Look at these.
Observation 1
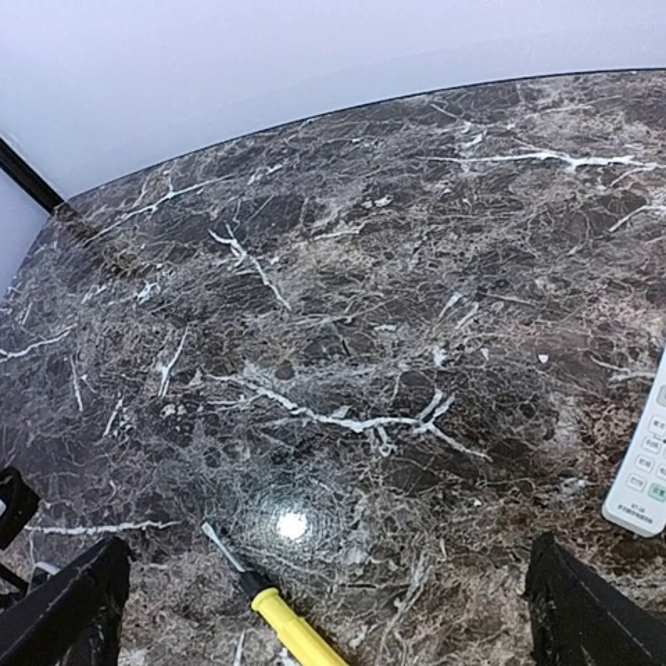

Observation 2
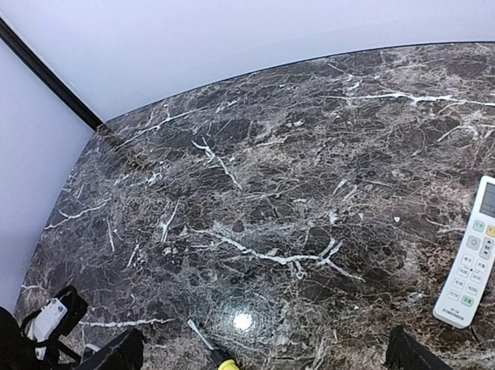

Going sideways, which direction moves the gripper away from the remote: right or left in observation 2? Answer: Left
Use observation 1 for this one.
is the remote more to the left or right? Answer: Right
